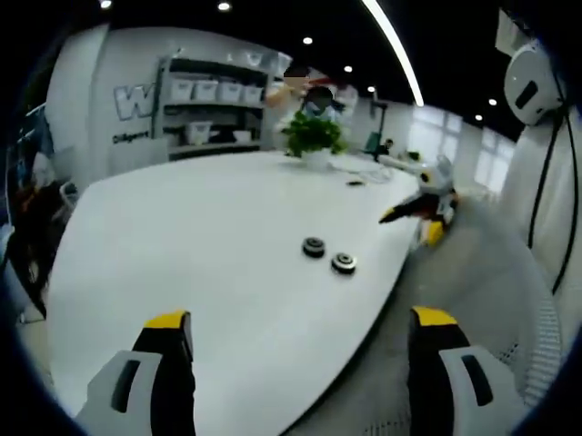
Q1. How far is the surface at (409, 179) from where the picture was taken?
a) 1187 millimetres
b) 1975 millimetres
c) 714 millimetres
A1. a) 1187 millimetres

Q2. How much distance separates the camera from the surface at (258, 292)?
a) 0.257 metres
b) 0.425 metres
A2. a) 0.257 metres

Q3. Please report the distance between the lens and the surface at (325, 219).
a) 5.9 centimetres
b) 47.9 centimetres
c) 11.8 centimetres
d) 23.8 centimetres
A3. b) 47.9 centimetres

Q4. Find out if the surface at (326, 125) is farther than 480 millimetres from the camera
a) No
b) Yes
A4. b) Yes

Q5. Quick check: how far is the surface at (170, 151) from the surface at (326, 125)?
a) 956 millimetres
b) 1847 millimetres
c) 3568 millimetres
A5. b) 1847 millimetres

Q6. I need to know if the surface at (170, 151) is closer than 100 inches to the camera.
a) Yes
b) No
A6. a) Yes

